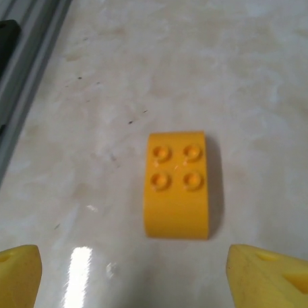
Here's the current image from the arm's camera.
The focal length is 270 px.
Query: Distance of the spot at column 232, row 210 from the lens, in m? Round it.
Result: Maybe 0.14 m.
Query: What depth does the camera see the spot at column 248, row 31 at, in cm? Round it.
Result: Estimated at 21 cm.
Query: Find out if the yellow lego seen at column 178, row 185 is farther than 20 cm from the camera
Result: no
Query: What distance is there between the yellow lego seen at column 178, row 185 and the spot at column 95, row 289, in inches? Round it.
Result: I get 3 in.
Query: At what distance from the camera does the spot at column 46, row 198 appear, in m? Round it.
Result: About 0.16 m.
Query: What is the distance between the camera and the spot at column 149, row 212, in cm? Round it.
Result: 13 cm, roughly.
